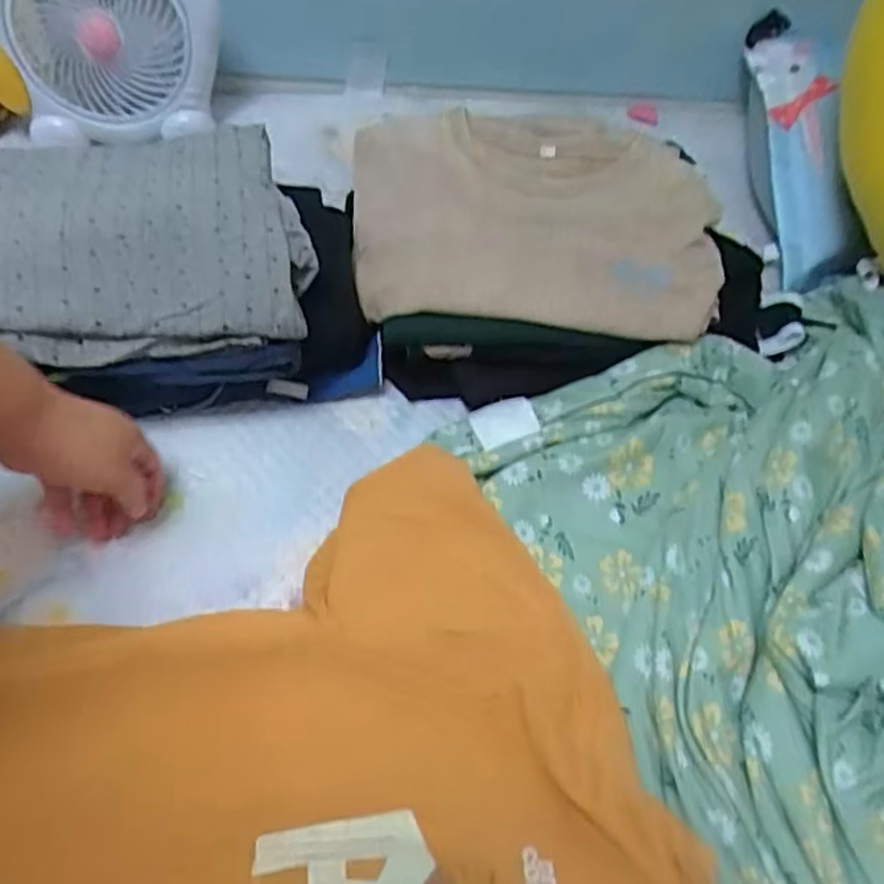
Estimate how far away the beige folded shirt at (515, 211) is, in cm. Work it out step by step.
Endpoints: (353, 227), (720, 253)
True span ≈ 36.1 cm
Span in the image = √((720 − 353)² + (253 − 227)²) = 368 px
Focal length ≈ 740 px
Distance from the camera = focal length × true span ÷ span in the image = 740 × 36.1 ÷ 368 = 72.6 cm
